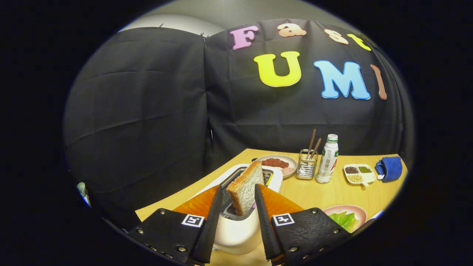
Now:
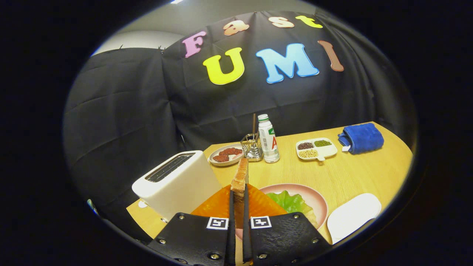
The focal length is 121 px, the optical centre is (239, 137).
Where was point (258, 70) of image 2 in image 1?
[313, 80]
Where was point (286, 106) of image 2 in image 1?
[335, 124]
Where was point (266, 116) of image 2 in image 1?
[336, 137]
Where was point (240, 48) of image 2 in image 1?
[298, 53]
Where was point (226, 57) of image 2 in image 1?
[281, 58]
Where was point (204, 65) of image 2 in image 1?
[256, 61]
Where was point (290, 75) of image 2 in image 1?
[345, 94]
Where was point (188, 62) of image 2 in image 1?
[235, 55]
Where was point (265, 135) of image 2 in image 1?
[330, 156]
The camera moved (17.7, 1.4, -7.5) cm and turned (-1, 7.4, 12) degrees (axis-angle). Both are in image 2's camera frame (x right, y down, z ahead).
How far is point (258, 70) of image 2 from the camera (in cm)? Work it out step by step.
In image 1: (313, 80)
Lens distortion: too large to triangulate
Depth by eye ≈ 70.2 cm
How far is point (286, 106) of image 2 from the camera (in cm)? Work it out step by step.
In image 1: (335, 124)
Lens distortion: too large to triangulate
Depth by eye ≈ 72.1 cm
